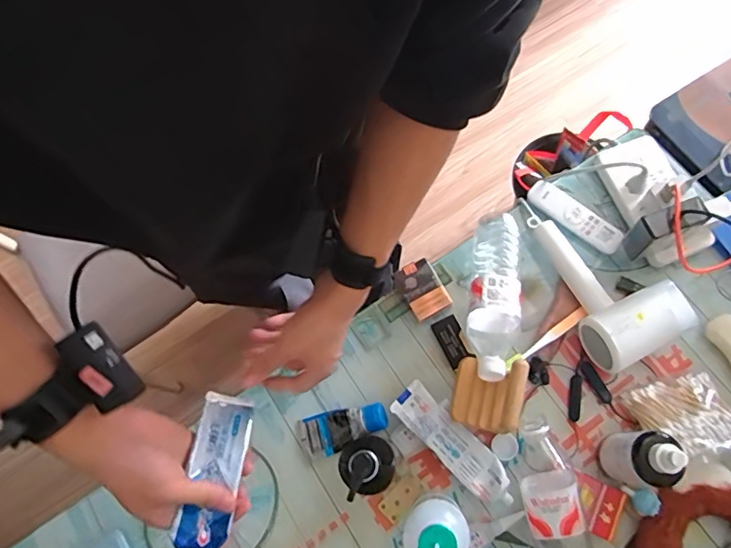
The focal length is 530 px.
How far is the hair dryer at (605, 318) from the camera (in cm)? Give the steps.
Edges: (525, 202), (620, 372)
True size parallel to the image plane ≈ 25.9 cm
Size in pixels = √((620 - 525)² + (372 - 202)²) = 195 px
Distance = focal length · true size / size in pixels = 530 · 25.9 / 195 = 70.4 cm
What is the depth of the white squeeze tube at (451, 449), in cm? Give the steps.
Edges: (402, 392), (511, 502)
True size parallel to the image plane ≈ 19.2 cm
Size in pixels = √((511 - 402)² + (502 - 392)²) = 155 px
Distance = focal length · true size / size in pixels = 530 · 19.2 / 155 = 65.7 cm
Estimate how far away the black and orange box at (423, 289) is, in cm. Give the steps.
Edges: (406, 264), (437, 314)
True size parallel to the image plane ≈ 8.0 cm
Size in pixels = √((437 - 406)² + (314 - 264)²) = 59 px
Distance = focal length · true size / size in pixels = 530 · 8.0 / 59 = 71.9 cm
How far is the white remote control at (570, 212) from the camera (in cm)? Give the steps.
Edges: (531, 187), (618, 247)
True size parallel to the image plane ≈ 15.1 cm
Size in pixels = √((618 - 531)² + (247 - 187)²) = 106 px
Distance = focal length · true size / size in pixels = 530 · 15.1 / 106 = 75.5 cm
